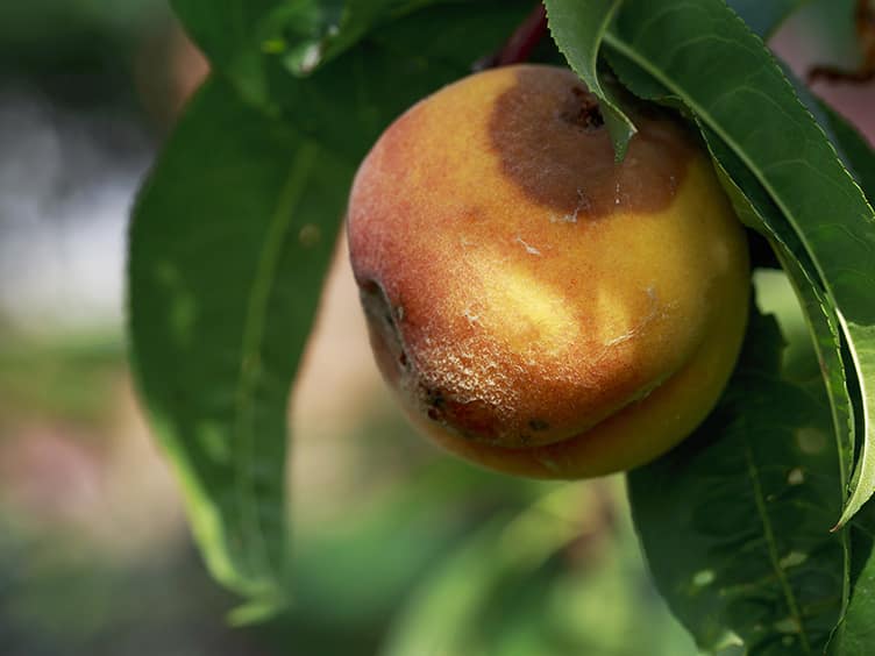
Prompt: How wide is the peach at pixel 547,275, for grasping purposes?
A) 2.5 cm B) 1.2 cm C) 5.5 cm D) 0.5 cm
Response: C

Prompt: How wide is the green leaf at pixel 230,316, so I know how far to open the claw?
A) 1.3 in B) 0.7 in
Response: A

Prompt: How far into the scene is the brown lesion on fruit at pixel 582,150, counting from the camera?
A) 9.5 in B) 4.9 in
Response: A

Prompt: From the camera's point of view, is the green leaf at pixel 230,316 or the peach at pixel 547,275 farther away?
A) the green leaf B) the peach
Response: A

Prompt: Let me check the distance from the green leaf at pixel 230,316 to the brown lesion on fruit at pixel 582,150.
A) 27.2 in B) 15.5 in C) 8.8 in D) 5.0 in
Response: D

